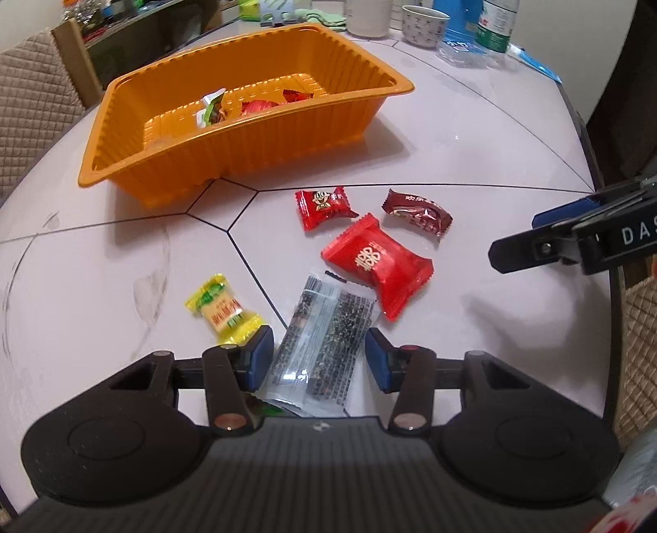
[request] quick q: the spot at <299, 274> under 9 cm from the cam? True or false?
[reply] false
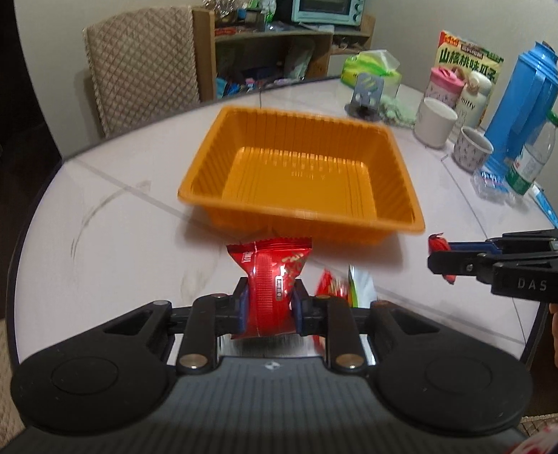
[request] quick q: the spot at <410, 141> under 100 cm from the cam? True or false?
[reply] true
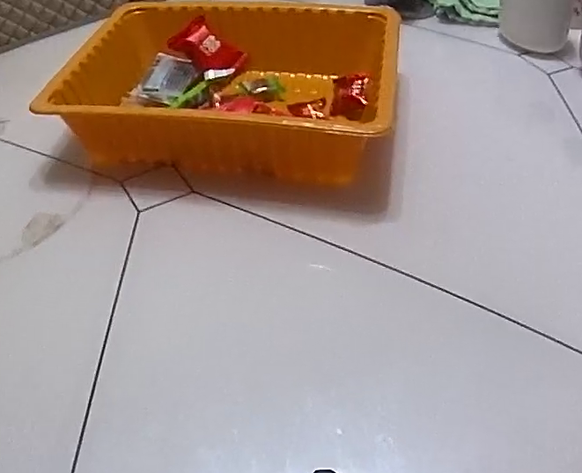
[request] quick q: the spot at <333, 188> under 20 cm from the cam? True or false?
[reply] false
